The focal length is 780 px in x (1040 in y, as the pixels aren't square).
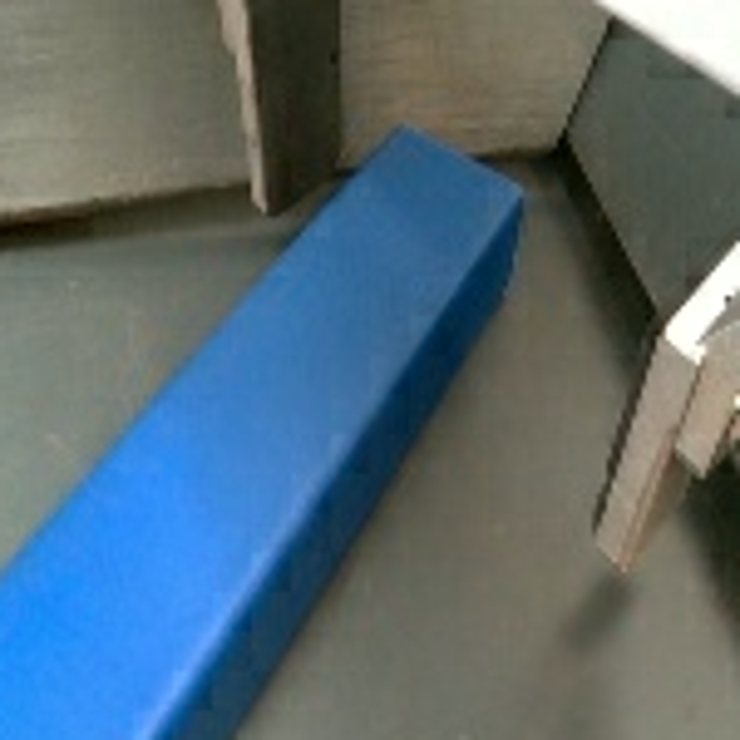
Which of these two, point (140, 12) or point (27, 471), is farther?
point (140, 12)

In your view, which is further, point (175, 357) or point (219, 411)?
point (175, 357)

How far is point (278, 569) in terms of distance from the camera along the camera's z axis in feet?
0.37

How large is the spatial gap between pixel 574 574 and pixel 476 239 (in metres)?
0.05

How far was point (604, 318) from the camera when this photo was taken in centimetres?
17.6

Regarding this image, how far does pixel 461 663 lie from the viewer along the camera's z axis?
12.6 cm

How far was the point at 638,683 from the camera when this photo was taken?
126 mm

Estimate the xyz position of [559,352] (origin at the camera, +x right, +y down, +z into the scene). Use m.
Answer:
(0.042, -0.003, 0.169)

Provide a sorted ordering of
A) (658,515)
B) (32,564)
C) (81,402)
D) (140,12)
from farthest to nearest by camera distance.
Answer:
(140,12), (81,402), (658,515), (32,564)

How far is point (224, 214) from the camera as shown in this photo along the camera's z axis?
0.19 m

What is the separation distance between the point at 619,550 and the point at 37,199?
132mm

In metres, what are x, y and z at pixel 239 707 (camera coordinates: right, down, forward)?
(-0.020, 0.038, 0.113)

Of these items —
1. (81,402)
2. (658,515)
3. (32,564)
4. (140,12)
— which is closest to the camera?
(32,564)

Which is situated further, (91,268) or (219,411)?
(91,268)

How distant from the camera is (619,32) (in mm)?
198

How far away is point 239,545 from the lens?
4.39 inches

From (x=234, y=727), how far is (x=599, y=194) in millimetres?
125

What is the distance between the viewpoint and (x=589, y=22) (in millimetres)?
196

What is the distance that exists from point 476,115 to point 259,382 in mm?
89

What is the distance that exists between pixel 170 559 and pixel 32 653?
20 mm

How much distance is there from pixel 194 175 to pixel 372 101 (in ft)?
0.14

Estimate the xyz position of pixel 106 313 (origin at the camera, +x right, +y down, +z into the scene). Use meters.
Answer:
(-0.056, -0.009, 0.167)

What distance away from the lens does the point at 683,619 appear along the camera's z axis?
13.3 centimetres
